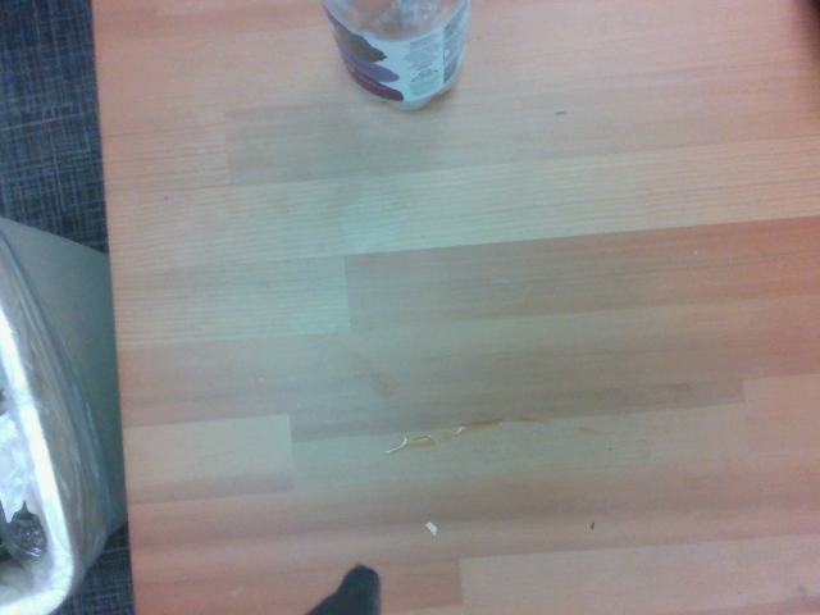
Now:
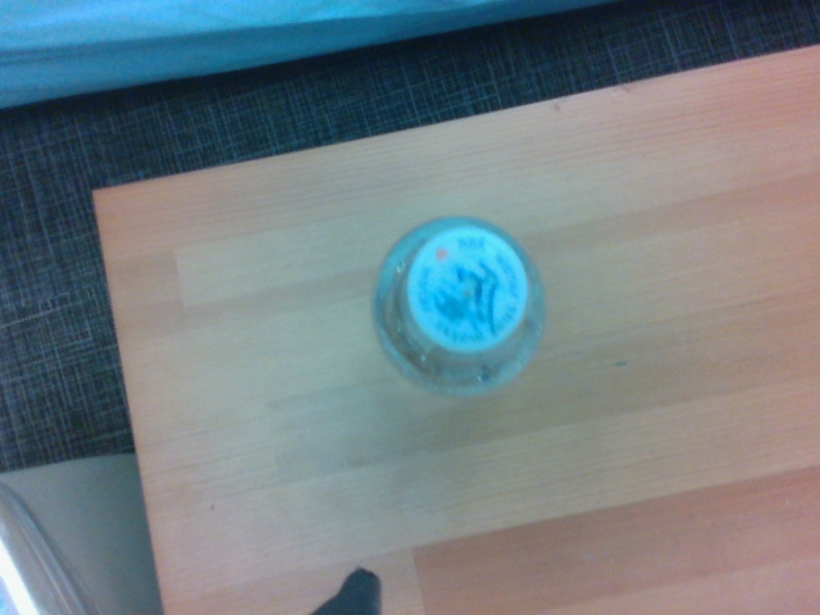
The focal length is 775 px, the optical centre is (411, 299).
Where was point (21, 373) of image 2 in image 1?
[19, 175]
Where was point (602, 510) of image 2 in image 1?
[522, 242]
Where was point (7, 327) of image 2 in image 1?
[10, 129]
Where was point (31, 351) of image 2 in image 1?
[31, 155]
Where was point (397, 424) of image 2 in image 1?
[344, 145]
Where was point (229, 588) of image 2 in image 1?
[175, 272]
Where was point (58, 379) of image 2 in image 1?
[54, 185]
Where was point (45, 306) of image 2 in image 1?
[48, 114]
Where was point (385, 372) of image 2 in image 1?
[338, 95]
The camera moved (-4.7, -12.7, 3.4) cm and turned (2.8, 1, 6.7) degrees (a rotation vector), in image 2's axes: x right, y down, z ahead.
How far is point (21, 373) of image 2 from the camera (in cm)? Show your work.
Match in image 1: (19, 175)
Lens distortion: small
Corrected for the turn = (19, 175) rotated by (-2.8, -1, -6.7) degrees = (-6, 260)
Parallax in y = 260 - 373 = -113 px
Pixels from centre = 260 - 299 = -39 px
Depth = (focal length * move down - pixels from centre * move ahead) / parallax = (775 * (-12.7) - (-39) * 3.4) / (-113) = (-9842.5 - (-132.6)) / (-113) = -9709.9 / (-113) = 85.9 cm
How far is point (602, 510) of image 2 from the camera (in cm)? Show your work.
Match in image 1: (522, 242)
Lens distortion: small
Corrected for the turn = (522, 242) rotated by (-2.8, -1, -6.7) degrees = (503, 268)
Parallax in y = 268 - 510 = -242 px
Pixels from centre = 268 - 299 = -31 px
Depth = (focal length * move down - pixels from centre * move ahead) / parallax = (775 * (-12.7) - (-31) * 3.4) / (-242) = (-9842.5 - (-105.4)) / (-242) = -9737.1 / (-242) = 40.2 cm
